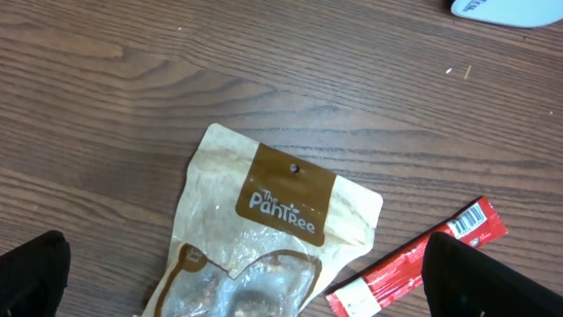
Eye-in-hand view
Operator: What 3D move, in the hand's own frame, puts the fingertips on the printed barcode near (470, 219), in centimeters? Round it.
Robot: Right by 19 centimeters, down by 11 centimeters, forward by 14 centimeters
